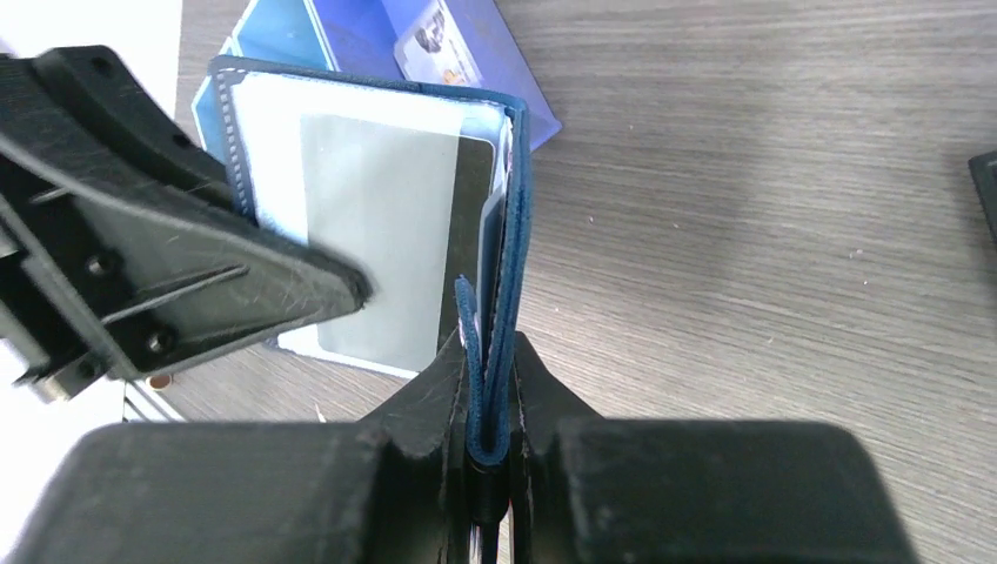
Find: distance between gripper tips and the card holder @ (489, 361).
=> 52 mm
